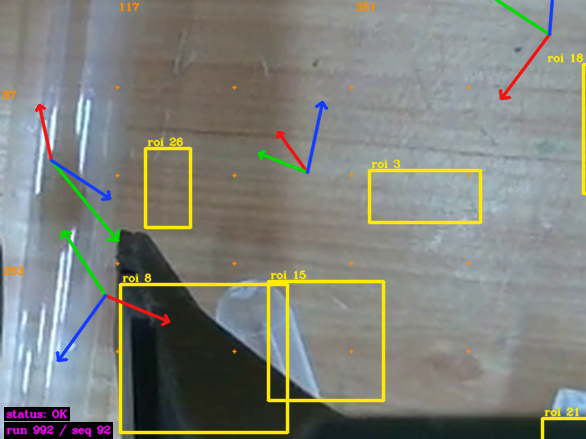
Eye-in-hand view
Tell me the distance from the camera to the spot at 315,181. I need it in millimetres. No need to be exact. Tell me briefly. About 159 mm.
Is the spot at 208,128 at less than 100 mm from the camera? No.
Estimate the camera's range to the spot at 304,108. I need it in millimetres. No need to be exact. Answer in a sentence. Its depth is about 154 mm.
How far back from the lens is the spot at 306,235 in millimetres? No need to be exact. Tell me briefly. Estimated at 161 mm.
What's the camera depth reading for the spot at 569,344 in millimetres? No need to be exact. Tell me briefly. 168 mm from the camera.
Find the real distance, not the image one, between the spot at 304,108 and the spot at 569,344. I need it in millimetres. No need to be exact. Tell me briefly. ~57 mm
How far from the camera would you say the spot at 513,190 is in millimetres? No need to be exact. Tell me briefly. About 159 mm.
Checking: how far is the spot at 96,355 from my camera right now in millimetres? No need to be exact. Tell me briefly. Looks like 169 mm.
